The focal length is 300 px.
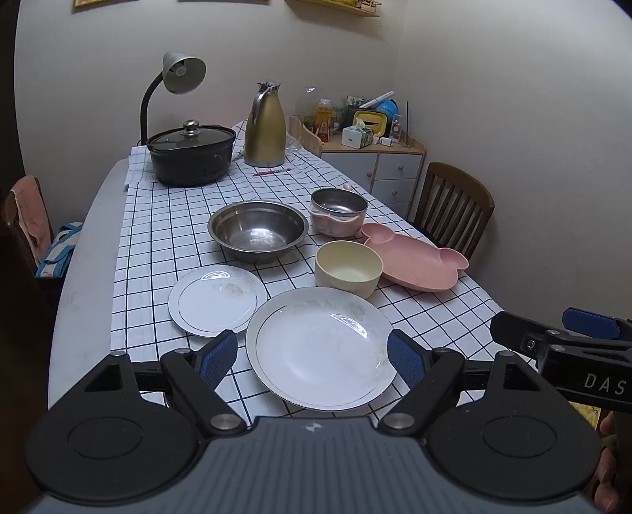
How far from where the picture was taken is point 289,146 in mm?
1118

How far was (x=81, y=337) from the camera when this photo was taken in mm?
336

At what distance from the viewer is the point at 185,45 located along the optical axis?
0.849 meters

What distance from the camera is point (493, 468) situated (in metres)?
0.038

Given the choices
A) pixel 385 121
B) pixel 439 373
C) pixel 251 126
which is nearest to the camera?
pixel 439 373

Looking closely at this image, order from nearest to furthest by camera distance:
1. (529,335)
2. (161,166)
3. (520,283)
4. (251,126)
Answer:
(529,335)
(161,166)
(251,126)
(520,283)

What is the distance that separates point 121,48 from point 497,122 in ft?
4.951

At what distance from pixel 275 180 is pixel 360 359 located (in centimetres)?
61.4

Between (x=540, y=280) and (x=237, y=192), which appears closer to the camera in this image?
(x=237, y=192)

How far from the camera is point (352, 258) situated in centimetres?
52.2

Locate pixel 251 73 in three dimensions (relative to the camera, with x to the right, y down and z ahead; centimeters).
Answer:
(-26.2, -80.4, 104.8)

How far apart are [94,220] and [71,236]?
52.1 cm

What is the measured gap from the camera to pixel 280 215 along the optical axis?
0.605 metres

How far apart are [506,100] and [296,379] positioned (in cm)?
120.4

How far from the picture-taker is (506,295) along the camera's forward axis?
1.061 metres

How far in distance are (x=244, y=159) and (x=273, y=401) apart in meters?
0.852

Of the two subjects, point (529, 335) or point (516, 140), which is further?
point (516, 140)

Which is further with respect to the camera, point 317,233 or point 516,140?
point 516,140

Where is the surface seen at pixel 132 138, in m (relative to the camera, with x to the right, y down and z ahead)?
(-0.739, -0.509, 0.968)

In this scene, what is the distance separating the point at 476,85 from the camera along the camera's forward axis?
0.935 metres

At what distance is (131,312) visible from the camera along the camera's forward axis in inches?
15.56

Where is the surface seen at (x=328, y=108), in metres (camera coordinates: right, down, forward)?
(0.062, -0.625, 1.084)

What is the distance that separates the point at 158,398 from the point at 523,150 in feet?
4.181
